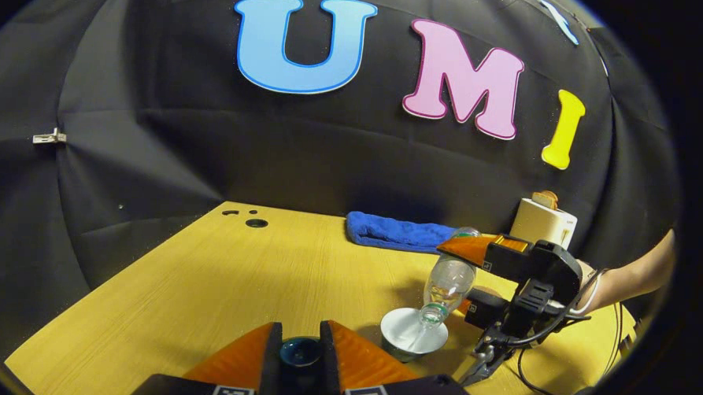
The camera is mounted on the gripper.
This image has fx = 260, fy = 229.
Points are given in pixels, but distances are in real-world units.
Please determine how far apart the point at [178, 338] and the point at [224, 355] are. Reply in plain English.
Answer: The 3D distance between the point at [178, 338] and the point at [224, 355] comes to 0.179 metres.
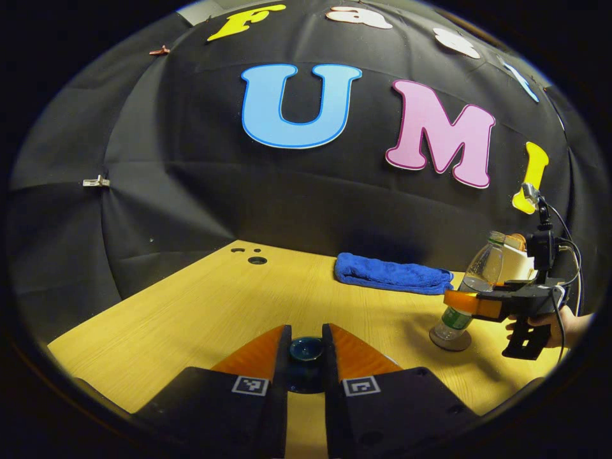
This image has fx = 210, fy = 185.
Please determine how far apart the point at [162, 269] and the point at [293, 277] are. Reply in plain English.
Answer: The 3D distance between the point at [162, 269] and the point at [293, 277] comes to 0.514 metres.
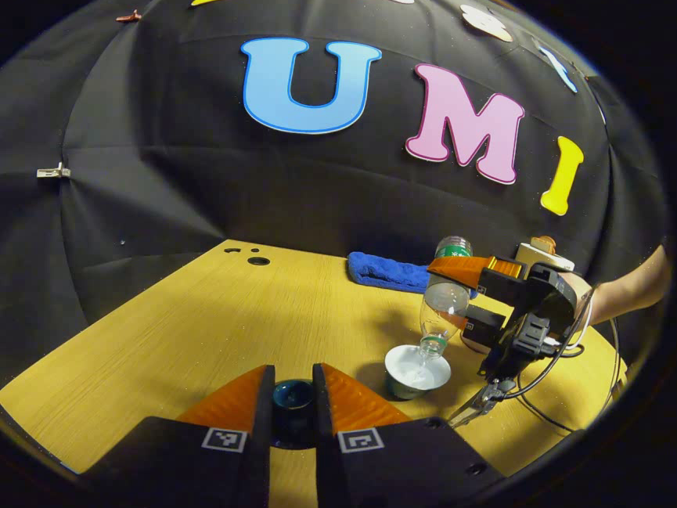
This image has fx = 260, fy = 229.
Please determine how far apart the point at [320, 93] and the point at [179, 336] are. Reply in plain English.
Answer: The 3D distance between the point at [320, 93] and the point at [179, 336] comes to 0.607 metres.
